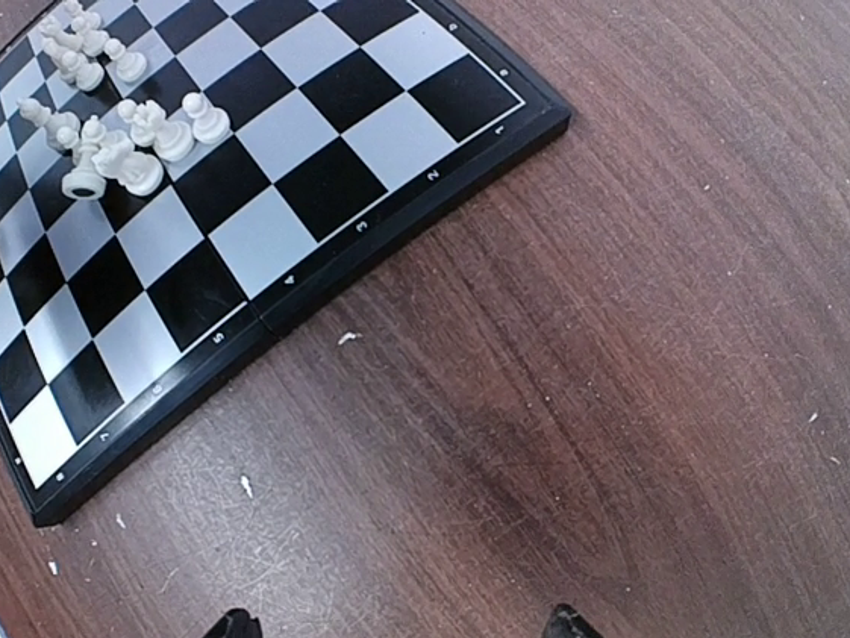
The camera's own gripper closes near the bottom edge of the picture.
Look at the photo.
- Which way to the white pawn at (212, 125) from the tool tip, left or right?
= left
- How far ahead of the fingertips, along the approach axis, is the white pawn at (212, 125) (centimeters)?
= 14.1
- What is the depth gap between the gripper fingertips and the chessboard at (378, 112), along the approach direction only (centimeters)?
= 14.1
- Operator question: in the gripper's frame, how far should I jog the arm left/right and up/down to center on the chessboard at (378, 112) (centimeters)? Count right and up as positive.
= (-0.7, 10.1)
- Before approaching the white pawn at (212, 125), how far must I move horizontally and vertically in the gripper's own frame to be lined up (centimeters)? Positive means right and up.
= (-7.3, 10.0)
